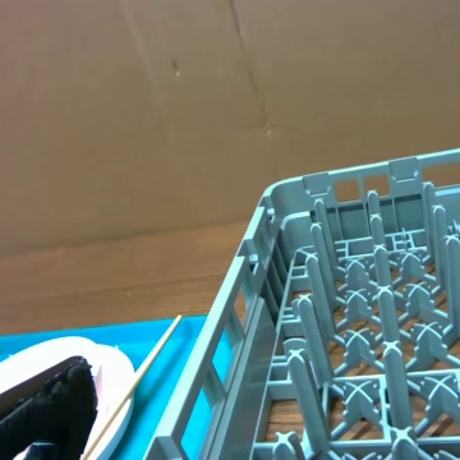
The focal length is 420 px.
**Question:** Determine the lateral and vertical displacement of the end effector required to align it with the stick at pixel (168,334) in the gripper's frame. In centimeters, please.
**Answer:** 11.7 cm left; 18.2 cm down.

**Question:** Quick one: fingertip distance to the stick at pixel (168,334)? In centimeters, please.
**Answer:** 32.4 cm.

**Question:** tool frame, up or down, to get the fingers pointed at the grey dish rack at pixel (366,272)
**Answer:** Down.

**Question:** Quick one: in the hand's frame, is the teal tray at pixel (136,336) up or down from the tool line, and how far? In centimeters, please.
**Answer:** 21.0 cm down.

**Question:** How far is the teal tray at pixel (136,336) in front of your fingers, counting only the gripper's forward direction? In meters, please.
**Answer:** 0.272 m.

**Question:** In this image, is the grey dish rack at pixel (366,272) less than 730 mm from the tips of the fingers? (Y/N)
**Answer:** Y.

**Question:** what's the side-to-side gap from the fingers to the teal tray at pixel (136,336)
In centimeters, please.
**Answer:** 16.3 cm left.

